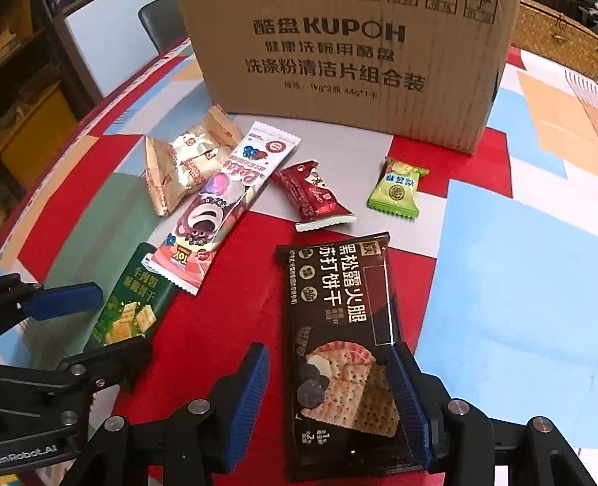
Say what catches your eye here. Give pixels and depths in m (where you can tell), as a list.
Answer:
- small red packet (314,194): 0.167 m
- wicker basket (563,40)
- black cracker packet (343,323): 0.129 m
- small green candy (397,189): 0.169 m

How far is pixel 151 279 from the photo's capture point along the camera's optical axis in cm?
16.3

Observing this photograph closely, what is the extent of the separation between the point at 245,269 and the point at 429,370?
111 millimetres

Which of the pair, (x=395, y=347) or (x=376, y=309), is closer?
(x=395, y=347)

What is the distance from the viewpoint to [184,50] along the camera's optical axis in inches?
16.32

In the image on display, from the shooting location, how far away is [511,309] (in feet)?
0.43

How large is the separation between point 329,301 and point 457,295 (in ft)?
0.23

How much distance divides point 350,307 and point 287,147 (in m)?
0.12

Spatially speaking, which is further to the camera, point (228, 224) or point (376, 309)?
point (228, 224)

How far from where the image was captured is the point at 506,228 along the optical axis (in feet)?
0.51

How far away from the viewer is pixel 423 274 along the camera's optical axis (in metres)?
0.15

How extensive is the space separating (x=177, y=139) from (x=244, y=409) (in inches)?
6.99

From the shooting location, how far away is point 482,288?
14.0 cm

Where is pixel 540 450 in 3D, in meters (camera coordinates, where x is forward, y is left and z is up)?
(0.042, -0.059, -0.051)

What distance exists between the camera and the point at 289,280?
0.14m

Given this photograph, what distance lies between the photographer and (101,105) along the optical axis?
1.197ft

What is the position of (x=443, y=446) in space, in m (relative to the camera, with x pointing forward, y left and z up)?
(0.058, -0.036, -0.052)
